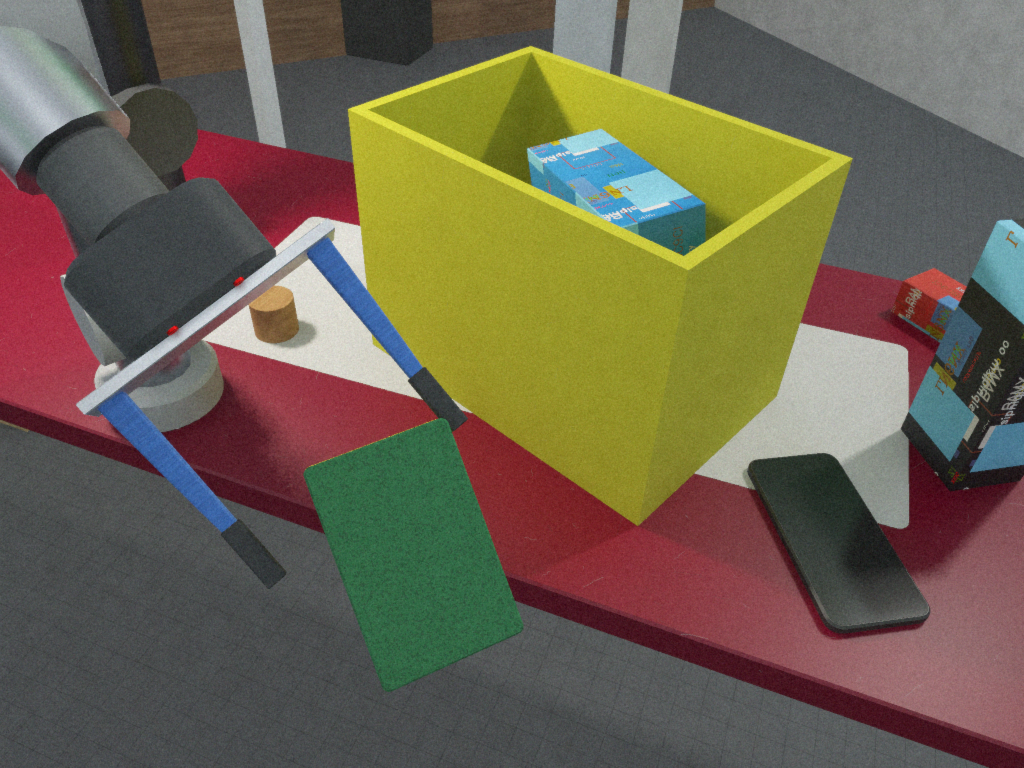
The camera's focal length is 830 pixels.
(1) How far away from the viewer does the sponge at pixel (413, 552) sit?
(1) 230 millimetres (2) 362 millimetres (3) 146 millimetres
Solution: 2
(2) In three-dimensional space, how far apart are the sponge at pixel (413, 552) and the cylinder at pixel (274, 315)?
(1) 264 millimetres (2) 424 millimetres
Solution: 2
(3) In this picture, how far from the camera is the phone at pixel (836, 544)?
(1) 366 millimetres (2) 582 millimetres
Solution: 2
